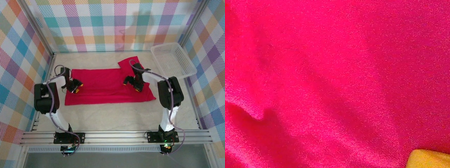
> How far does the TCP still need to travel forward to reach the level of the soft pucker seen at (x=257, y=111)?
roughly 18 millimetres
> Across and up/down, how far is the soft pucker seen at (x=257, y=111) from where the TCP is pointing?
28 millimetres to the left; 15 millimetres up
